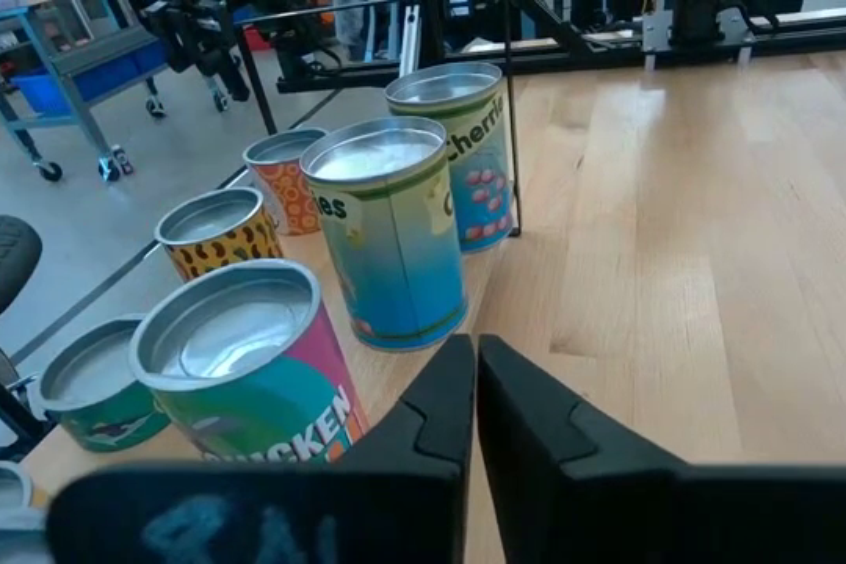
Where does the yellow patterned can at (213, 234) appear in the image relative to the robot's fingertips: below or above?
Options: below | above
above
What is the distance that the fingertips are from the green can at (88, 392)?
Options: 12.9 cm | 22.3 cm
22.3 cm
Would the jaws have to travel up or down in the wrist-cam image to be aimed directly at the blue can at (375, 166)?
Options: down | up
up
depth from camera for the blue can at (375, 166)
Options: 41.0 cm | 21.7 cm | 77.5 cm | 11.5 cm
21.7 cm
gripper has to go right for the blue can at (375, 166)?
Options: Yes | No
No
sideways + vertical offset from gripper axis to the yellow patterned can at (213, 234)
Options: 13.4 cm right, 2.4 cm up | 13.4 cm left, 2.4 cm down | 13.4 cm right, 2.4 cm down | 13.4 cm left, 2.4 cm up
13.4 cm left, 2.4 cm down
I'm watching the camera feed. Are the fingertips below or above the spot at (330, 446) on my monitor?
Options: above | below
above
